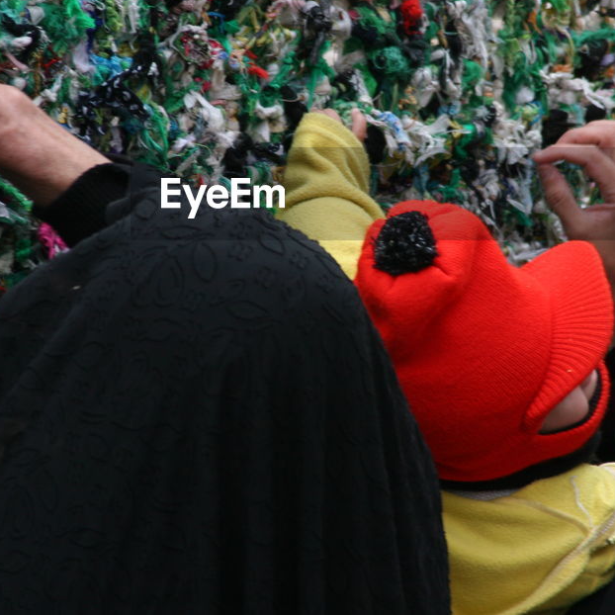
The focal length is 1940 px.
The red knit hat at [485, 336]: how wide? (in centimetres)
17

